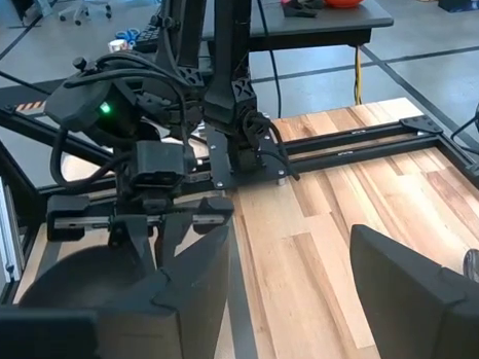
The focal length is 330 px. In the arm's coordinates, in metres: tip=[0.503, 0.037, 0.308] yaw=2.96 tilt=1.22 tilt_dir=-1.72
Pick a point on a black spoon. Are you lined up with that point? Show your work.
Black spoon: at (478, 267)
Spot straight below the gripper: below the picture
Error right in the picture: about 0.237 m
Error up in the picture: about 0.173 m
Picture right, in the arm's axes = (cos(yaw), sin(yaw)) = (cos(2.96), sin(2.96)) = (-0.984, 0.181)
Picture up, in the arm's axes = (-sin(yaw), cos(yaw)) = (-0.181, -0.984)
Move = error right * picture right + error up * picture up = 0.237 * (-0.984, 0.181) + 0.173 * (-0.181, -0.984) = (-0.265, -0.127) m
New position = tip + move = (0.503, 0.037) + (-0.265, -0.127) = (0.238, -0.090) m
Distance to move = sqrt((-0.265)^2 + (-0.127)^2) = 0.294 m
Lined up (within 0.02 m)? 0.294 >= 0.02, so no
